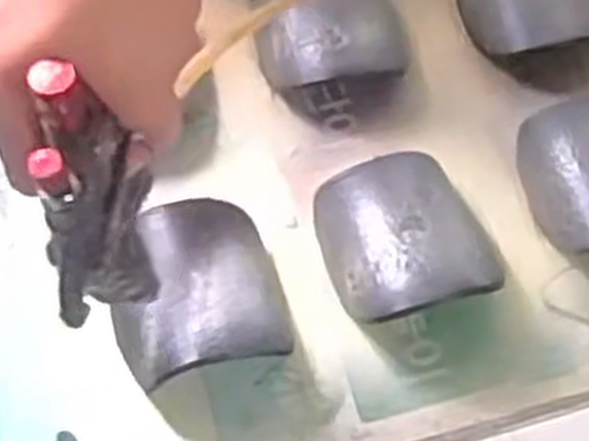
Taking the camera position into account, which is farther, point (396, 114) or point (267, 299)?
point (396, 114)

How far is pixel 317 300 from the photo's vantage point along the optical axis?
0.551 metres

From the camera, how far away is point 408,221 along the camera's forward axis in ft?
1.741

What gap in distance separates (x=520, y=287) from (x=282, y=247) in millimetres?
127

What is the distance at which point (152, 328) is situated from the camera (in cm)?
50.5

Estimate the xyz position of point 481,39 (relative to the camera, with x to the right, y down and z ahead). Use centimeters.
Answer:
(10.9, -10.6, 61.3)

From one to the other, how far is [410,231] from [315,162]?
0.277 ft

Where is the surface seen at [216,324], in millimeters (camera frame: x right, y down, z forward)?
(-37, 50, 505)

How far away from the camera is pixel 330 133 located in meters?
0.599

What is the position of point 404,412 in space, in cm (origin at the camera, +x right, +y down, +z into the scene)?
(5.5, 9.6, 52.5)

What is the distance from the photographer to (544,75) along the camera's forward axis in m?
0.621

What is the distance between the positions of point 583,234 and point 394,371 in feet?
0.390

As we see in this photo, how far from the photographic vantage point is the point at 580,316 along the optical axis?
549 mm

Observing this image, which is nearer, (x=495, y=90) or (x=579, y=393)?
(x=579, y=393)

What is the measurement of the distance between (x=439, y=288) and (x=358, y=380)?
2.58 inches

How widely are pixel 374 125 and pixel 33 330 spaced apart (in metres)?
0.220

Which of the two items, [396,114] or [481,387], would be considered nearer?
[481,387]

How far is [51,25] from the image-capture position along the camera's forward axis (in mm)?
328

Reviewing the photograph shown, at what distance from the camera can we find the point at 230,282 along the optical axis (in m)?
0.520

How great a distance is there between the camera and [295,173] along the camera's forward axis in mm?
583

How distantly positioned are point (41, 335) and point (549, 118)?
0.292 m
